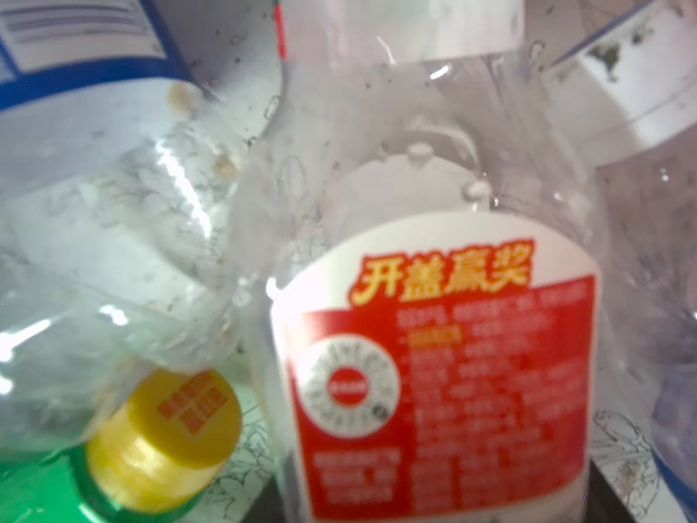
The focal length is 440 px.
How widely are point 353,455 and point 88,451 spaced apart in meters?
0.08

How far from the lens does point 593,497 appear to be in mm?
64

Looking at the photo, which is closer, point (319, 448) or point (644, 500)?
point (319, 448)

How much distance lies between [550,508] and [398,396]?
2.6cm

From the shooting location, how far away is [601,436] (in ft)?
0.44

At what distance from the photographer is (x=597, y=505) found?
0.204ft

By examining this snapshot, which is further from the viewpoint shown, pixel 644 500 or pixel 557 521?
pixel 644 500

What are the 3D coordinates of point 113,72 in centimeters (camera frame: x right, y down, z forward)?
(-3.5, -2.8, 7.4)

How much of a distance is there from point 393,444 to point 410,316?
0.051 feet

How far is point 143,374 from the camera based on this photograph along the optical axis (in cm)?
11.1

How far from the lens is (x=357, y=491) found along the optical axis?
5.9 centimetres

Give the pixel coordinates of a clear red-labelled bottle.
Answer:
(429, 355)

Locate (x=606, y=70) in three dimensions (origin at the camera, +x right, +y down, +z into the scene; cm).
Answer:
(4.5, -3.1, 6.8)

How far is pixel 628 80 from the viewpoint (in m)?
0.07

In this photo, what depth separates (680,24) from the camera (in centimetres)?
6.2

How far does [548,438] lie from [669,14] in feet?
0.22

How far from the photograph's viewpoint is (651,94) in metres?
0.07
